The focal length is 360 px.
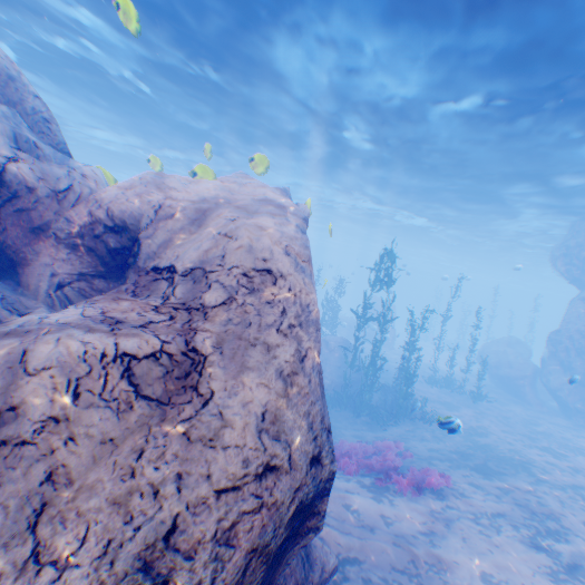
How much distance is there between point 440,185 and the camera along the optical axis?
23.4 metres

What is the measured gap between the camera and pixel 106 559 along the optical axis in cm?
281

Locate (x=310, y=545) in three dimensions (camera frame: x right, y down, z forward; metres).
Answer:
(0.29, 4.01, 5.38)

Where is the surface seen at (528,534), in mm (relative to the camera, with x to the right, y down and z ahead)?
(6023, 6170, 8547)

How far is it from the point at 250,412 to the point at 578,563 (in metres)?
9.71

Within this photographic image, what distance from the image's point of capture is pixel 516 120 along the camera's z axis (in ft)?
46.1

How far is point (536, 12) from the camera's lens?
916 centimetres

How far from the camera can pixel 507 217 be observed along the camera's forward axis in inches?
1073

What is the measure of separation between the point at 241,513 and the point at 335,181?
27077mm

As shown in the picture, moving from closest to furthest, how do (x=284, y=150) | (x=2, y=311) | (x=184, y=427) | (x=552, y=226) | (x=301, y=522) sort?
(x=184, y=427), (x=301, y=522), (x=2, y=311), (x=284, y=150), (x=552, y=226)

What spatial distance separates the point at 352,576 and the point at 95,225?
7450 millimetres

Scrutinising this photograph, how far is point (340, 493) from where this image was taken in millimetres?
8720

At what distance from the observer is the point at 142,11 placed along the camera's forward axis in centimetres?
1288

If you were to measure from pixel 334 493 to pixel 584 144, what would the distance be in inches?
648

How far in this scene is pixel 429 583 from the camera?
6378mm

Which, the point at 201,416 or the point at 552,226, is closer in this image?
the point at 201,416

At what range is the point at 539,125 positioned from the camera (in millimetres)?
13955

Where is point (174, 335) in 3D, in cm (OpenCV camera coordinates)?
(-132, 50, 401)

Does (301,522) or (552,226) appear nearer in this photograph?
(301,522)

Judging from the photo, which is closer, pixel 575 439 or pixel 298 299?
pixel 298 299

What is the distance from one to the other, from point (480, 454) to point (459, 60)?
46.2 feet

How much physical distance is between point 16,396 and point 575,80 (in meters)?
15.6

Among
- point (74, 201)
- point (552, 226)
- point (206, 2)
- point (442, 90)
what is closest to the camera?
point (74, 201)
